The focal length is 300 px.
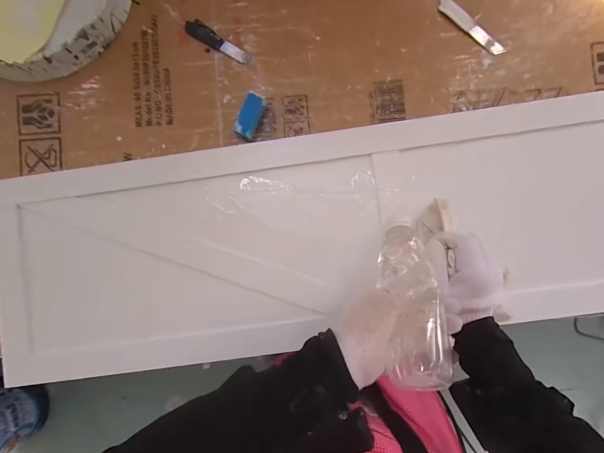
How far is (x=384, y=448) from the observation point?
0.320m

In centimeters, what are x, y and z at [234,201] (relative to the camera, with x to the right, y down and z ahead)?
(-9.7, -3.6, 44.0)

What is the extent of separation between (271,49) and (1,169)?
17.17 inches

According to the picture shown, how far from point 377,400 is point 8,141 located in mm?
648

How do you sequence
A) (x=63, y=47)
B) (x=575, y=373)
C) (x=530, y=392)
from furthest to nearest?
1. (x=575, y=373)
2. (x=63, y=47)
3. (x=530, y=392)

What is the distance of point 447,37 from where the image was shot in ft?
1.489

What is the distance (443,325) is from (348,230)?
185 mm

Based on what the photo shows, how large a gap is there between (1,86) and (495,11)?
737mm

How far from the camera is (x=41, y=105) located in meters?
0.450

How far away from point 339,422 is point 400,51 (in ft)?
1.606

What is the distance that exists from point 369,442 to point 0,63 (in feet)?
2.134

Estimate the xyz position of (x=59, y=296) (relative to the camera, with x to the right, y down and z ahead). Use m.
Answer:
(-0.362, 0.105, 0.455)

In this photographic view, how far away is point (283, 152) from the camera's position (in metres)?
0.431

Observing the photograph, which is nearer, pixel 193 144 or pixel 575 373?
pixel 193 144

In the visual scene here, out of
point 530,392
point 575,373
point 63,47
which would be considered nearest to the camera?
point 530,392

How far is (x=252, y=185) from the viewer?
437mm

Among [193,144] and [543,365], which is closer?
[193,144]

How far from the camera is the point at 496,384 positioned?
12.44 inches

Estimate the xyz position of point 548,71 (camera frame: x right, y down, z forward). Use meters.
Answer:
(0.362, -0.227, 0.447)

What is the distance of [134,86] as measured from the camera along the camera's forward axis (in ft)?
1.489

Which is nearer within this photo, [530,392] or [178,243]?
[530,392]

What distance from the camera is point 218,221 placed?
448 mm

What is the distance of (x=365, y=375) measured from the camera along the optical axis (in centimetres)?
28.7
